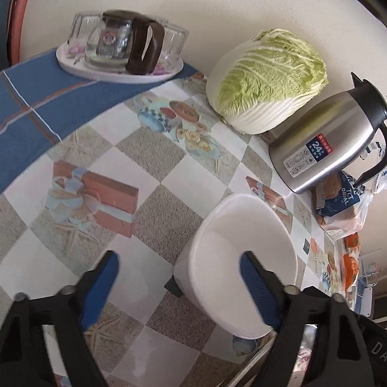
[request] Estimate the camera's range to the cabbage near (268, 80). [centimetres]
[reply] Around 20.1 centimetres.
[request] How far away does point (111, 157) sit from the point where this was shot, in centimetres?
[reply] Around 17.6 centimetres.
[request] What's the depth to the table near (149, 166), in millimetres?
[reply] Around 193 millimetres.
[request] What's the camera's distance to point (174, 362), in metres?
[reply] Around 0.114 metres.
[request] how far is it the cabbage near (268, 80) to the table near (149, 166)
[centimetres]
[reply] Around 19.8 centimetres.
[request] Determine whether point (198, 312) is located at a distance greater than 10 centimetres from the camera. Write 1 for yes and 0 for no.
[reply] 1
